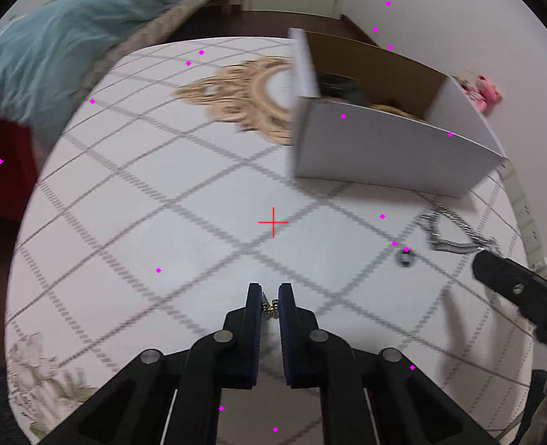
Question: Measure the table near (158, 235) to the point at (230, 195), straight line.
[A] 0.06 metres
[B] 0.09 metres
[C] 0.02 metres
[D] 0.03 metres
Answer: [A]

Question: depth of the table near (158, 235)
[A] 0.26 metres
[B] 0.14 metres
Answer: [B]

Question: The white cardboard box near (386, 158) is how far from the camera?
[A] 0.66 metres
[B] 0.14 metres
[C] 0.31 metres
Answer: [B]

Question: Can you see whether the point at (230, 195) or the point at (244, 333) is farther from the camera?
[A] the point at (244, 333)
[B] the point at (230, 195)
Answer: [B]

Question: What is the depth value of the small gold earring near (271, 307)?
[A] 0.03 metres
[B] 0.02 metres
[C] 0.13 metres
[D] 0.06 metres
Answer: [C]

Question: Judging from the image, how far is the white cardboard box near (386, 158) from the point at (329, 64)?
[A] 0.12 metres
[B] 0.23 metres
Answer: [A]

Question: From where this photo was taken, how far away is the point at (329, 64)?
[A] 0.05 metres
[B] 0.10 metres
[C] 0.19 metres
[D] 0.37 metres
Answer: [C]

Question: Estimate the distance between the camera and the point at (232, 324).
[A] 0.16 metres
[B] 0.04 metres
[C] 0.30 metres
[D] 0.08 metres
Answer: [D]

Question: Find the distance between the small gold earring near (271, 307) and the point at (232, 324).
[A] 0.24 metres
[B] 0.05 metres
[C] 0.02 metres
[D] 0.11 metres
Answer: [B]

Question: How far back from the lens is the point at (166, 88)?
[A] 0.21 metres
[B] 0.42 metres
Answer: [A]

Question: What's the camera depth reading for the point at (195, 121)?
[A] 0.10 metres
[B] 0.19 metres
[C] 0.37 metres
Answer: [B]

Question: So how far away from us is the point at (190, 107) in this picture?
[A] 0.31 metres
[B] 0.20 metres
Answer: [B]

